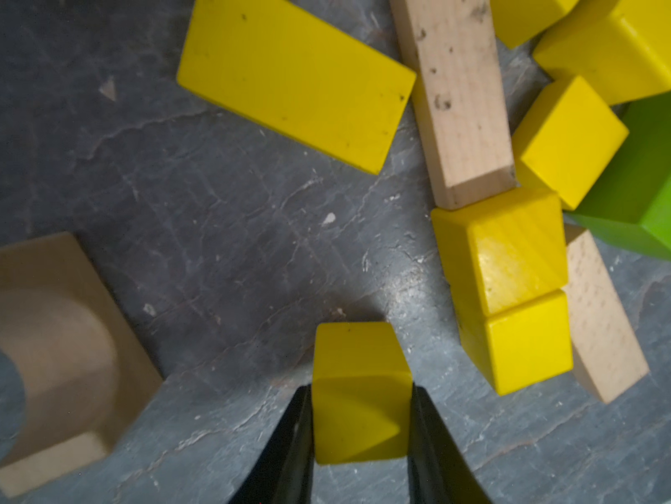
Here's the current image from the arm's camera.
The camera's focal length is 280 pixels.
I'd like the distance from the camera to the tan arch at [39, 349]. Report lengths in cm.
It's 9.7 cm away.

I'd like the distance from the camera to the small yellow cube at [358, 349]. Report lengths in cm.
It's 9.4 cm away.

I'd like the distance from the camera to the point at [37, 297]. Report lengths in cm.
It's 8.8 cm away.

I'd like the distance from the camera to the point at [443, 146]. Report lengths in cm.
It's 8.5 cm away.

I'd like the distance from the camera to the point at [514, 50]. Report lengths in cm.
It's 9.2 cm away.

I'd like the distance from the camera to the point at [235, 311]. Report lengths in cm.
It's 10.8 cm away.

